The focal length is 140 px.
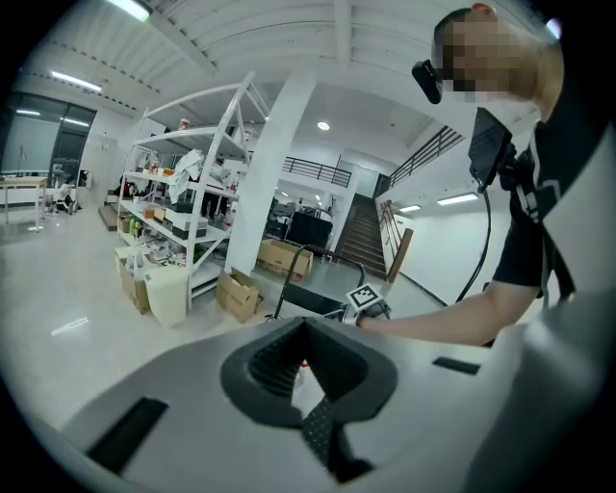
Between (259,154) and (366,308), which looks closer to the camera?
(366,308)

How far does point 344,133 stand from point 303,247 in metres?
6.878

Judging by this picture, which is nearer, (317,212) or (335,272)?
(335,272)

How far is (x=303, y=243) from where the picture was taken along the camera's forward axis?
9.033 ft

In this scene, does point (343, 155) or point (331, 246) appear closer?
point (331, 246)

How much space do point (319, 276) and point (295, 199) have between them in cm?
665.4

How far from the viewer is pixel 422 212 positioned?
13.391 feet

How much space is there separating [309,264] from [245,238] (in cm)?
73.3

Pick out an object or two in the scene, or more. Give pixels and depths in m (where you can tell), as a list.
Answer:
- shelf (192,192)
- cart (311,300): 0.982 m

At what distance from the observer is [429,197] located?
3302 millimetres

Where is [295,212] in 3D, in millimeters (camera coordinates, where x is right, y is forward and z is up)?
(-222, 2742, 670)

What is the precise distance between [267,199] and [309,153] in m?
6.721

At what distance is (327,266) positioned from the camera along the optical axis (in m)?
2.647

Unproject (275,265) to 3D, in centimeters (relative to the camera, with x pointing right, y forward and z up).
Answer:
(-35.1, 162.7, -20.8)

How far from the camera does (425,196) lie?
3390mm

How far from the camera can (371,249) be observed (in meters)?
3.631

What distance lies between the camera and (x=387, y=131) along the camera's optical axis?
445.5cm

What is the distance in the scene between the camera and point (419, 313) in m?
1.689
